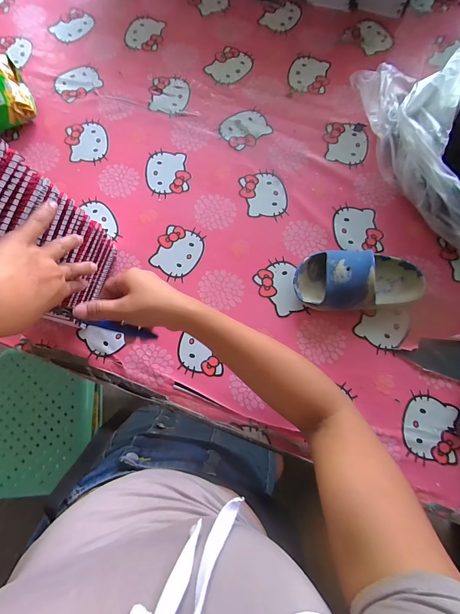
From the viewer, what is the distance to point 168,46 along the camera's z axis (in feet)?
1.826

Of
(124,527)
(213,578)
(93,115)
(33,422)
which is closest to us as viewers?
(213,578)

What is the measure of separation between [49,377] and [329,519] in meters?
0.669

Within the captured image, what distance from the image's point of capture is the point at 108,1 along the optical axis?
58.6 centimetres

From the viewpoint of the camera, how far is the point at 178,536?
203 mm

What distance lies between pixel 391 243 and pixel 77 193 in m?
0.510

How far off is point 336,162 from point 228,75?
0.851 feet

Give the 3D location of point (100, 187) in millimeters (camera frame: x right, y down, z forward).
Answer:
(-214, -199, 484)

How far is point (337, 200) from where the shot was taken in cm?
46.9

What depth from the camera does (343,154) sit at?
0.488 m

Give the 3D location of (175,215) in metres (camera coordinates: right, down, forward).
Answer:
(-0.088, -0.146, 0.468)

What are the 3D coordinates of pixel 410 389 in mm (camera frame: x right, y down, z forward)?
(244, 111, 395)

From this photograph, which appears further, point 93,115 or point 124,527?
point 93,115

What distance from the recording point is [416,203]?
432 millimetres

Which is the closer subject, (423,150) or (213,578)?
(213,578)

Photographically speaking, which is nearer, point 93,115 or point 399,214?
point 399,214

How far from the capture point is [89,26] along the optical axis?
569 millimetres

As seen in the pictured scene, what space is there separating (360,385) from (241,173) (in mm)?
375

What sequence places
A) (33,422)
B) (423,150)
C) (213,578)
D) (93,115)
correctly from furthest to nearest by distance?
1. (33,422)
2. (93,115)
3. (423,150)
4. (213,578)

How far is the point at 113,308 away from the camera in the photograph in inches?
12.36

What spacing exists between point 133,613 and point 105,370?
0.972 ft

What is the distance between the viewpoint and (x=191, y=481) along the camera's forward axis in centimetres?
31.1

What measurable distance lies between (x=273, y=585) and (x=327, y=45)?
2.525ft
